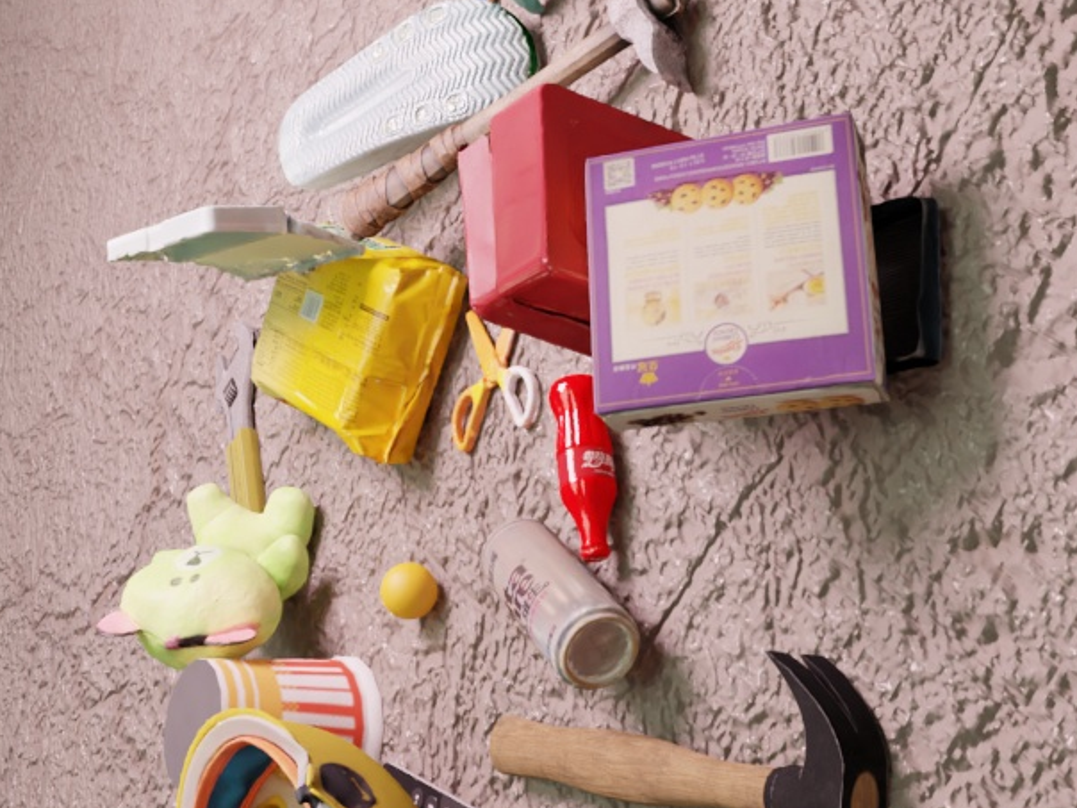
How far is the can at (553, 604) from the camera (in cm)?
98.3
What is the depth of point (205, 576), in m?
1.228
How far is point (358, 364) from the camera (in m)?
1.247
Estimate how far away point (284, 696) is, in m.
1.135
